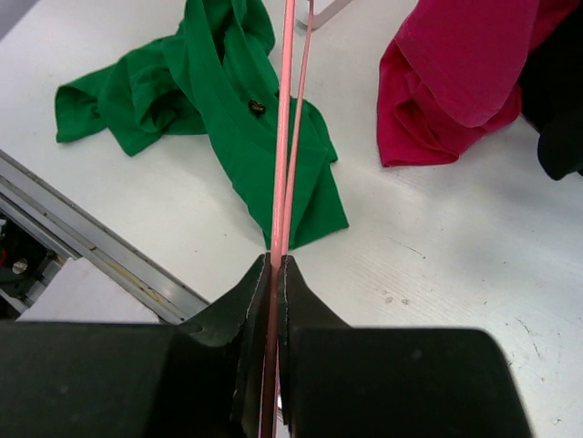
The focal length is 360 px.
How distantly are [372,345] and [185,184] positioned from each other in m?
0.43

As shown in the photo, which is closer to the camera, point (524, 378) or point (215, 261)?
point (524, 378)

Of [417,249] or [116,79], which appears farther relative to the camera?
[116,79]

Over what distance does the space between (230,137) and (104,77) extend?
10.25 inches

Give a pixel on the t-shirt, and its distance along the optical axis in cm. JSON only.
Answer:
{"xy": [228, 109], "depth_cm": 36.1}

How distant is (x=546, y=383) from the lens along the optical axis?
30.1 cm

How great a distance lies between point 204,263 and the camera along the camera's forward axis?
0.40 m

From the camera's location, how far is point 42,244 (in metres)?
0.45

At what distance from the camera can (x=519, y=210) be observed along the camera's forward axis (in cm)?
35.1

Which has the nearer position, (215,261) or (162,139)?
(215,261)

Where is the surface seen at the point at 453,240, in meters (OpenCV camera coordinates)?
(0.161, 0.016, 0.354)

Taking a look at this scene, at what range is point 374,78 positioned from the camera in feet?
1.42

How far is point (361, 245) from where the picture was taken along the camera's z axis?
37.0 centimetres

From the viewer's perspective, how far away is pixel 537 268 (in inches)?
13.01

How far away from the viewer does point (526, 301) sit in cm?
32.4

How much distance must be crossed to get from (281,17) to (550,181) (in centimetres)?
39.6

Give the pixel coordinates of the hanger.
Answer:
(285, 136)

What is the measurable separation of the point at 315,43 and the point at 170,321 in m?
0.39

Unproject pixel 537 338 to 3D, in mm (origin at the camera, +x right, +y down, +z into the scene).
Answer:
(218, 101, 312)
